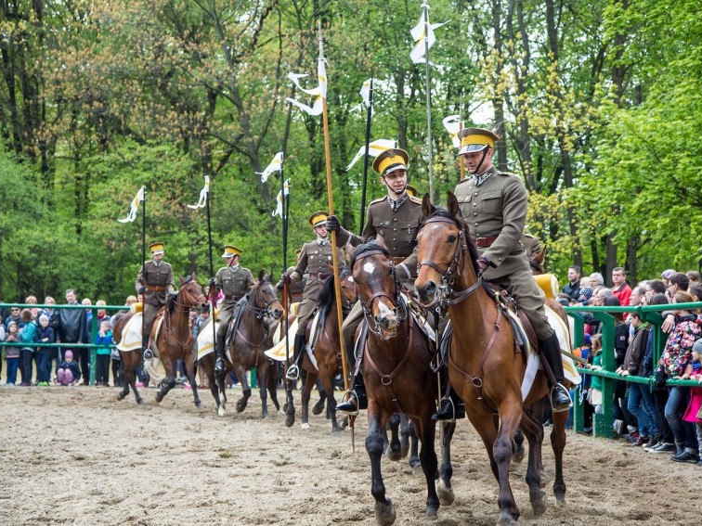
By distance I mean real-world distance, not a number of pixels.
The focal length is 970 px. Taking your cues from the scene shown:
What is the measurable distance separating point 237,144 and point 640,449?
78.9ft

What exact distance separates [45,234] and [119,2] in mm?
7599

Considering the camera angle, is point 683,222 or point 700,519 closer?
point 700,519

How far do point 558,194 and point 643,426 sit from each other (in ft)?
52.1

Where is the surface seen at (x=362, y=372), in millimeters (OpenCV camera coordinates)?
(99, 930, 8242)

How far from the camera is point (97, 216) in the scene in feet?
100

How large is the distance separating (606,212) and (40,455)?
15.8 m

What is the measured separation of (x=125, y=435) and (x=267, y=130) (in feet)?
68.4

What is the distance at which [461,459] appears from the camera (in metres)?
11.1

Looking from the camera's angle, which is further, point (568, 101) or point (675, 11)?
point (568, 101)

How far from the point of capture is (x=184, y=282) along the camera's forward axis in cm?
1809

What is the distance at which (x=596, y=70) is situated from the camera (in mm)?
33343

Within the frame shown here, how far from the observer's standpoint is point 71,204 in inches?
1443

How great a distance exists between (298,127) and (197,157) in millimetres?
4134

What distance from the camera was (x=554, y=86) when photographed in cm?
2669

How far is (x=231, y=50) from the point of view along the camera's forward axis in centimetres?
3158

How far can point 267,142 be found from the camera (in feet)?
110

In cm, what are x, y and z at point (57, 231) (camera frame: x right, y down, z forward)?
(-944, -101, 3129)

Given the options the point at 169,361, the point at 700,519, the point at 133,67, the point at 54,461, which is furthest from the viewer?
the point at 133,67

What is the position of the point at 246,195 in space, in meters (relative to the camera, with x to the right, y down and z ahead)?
(-3.52, -2.29, 32.81)

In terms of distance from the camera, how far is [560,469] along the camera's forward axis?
8611 millimetres

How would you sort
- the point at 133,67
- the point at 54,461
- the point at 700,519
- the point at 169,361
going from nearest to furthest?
1. the point at 700,519
2. the point at 54,461
3. the point at 169,361
4. the point at 133,67

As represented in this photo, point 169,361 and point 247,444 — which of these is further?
point 169,361
